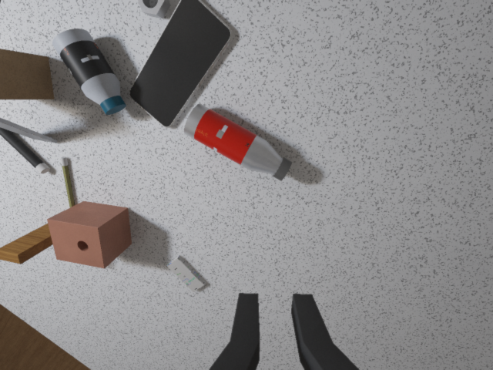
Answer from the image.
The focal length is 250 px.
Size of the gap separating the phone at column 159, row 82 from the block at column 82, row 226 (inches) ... 6.5
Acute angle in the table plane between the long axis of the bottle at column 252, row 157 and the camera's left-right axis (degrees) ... 28
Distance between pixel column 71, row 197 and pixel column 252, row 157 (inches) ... 13.5
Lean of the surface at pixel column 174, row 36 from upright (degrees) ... 90
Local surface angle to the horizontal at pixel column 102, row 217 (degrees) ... 90
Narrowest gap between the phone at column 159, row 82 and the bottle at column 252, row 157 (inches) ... 0.8
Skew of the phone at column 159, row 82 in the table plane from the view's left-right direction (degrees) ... 50
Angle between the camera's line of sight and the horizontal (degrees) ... 68
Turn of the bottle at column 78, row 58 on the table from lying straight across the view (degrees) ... 62
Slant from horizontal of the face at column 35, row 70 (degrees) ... 90
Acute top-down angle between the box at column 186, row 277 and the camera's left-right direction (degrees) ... 49
